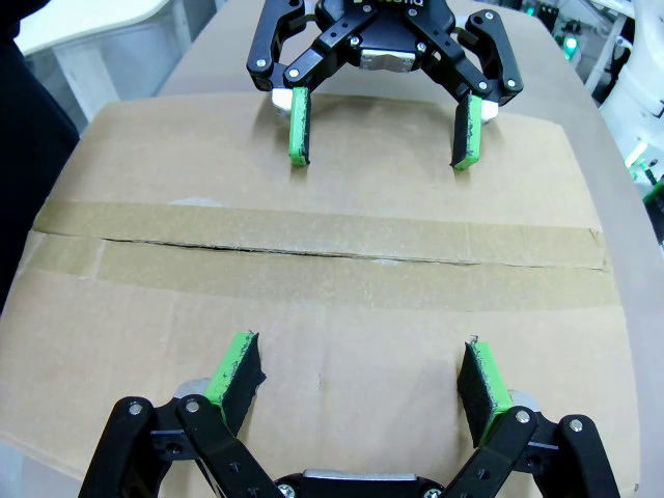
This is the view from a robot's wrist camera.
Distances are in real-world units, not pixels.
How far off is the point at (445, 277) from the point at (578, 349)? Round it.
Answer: 3 inches or so.
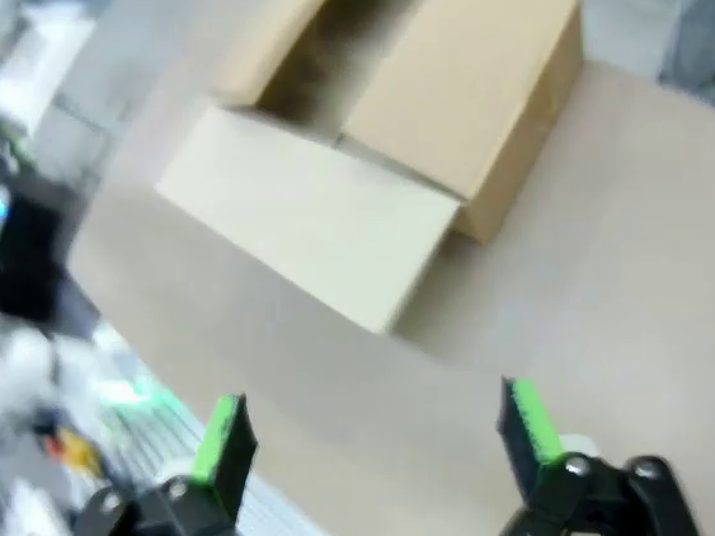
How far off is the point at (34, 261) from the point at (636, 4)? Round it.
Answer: 99 inches or so.
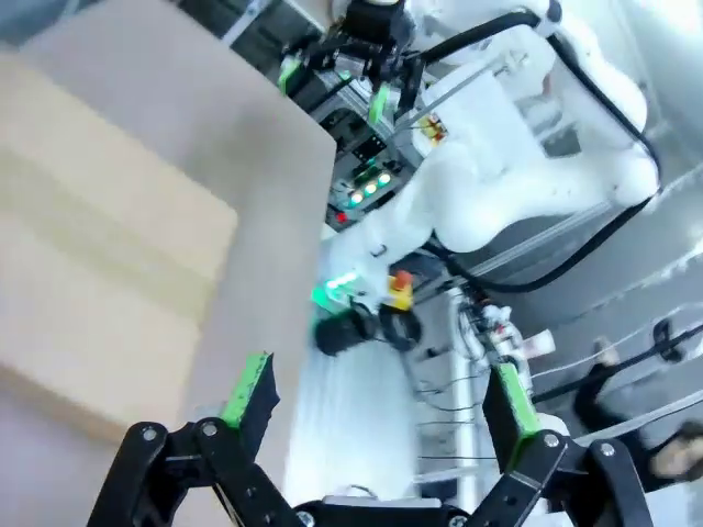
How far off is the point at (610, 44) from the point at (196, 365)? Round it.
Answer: 133 inches or so.
